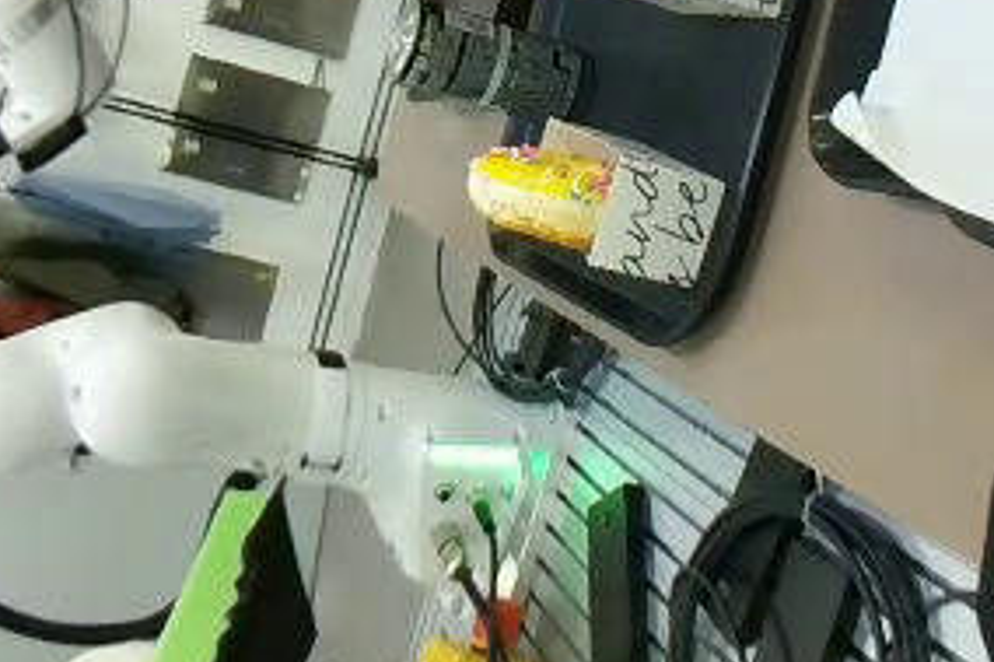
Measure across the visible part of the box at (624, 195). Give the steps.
Real size ≈ 5.8 cm
Edge pixels: (602, 269), (639, 149)
Size in the image = sqrt((639 - 602)^2 + (269 - 149)^2) = 126 px
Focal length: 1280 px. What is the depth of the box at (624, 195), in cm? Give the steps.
Depth = focal length * real size / size in the image = 1280 * 5.8 / 126 = 58.9 cm
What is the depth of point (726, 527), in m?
0.73
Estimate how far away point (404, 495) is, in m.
1.01
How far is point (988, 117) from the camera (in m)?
0.39
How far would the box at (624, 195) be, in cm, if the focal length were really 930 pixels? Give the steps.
Depth = focal length * real size / size in the image = 930 * 5.8 / 126 = 42.8 cm
